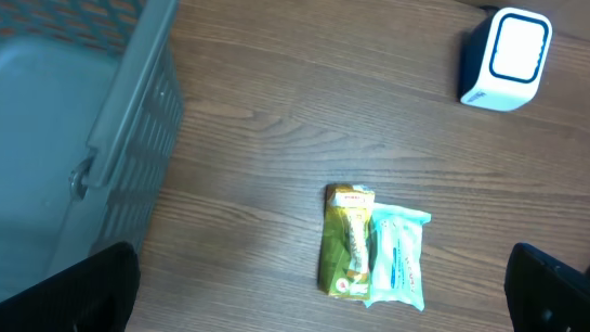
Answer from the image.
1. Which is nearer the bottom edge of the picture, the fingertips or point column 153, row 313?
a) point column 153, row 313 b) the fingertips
a
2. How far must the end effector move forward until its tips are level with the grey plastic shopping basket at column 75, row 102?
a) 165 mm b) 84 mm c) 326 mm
c
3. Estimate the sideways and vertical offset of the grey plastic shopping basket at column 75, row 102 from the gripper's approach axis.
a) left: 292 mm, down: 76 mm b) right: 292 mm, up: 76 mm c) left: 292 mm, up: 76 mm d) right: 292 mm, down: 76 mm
a
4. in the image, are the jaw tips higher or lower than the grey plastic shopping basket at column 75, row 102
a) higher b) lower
b
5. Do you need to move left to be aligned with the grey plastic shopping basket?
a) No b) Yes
b
